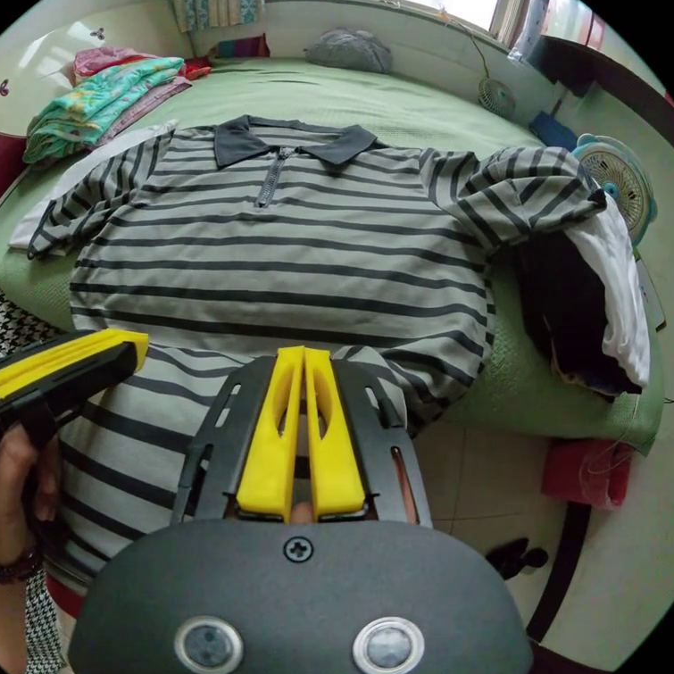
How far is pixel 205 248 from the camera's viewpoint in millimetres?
250

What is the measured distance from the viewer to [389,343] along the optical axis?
0.787 feet

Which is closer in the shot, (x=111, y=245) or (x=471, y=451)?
(x=111, y=245)

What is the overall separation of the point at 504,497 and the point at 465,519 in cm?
16.9

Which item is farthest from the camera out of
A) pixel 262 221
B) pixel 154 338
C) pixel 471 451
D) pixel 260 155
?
pixel 471 451

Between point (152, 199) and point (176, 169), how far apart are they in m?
0.064

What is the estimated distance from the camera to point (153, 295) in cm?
23.4

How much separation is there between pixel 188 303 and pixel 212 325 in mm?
38

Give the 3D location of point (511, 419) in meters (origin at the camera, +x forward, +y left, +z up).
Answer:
(0.268, -0.229, -0.098)

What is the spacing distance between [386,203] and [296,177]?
4.81 inches

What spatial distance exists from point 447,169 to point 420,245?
21.0cm

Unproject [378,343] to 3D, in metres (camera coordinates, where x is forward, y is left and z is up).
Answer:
(0.241, -0.040, -0.005)

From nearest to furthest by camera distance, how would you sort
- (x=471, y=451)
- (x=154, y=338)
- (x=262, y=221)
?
(x=154, y=338) < (x=262, y=221) < (x=471, y=451)

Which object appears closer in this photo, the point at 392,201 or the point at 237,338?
the point at 237,338

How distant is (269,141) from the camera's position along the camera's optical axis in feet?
1.117

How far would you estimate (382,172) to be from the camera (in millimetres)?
323

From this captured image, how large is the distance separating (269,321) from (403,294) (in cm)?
13.8

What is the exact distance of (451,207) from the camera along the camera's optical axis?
278 mm

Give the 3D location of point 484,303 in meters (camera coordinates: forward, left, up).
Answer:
(0.256, -0.166, 0.039)

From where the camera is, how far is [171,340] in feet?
0.764

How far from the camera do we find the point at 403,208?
0.953 feet

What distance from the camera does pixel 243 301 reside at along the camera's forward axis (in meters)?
0.238

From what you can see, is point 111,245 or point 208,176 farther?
point 208,176
